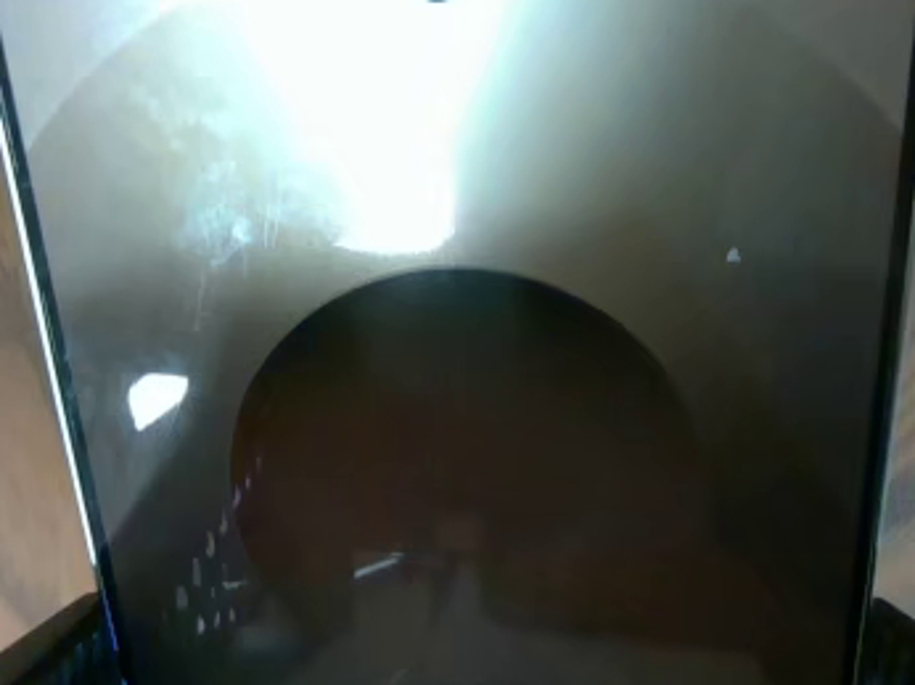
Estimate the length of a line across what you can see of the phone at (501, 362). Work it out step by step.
True span ≈ 7.9 cm
Edge pixels: (52, 375), (897, 351)
Apparent span = sqrt((897 - 52)^2 + (375 - 351)^2) = 845 px
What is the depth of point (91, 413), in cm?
8.2
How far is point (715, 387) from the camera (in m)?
0.079
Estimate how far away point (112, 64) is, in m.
0.071
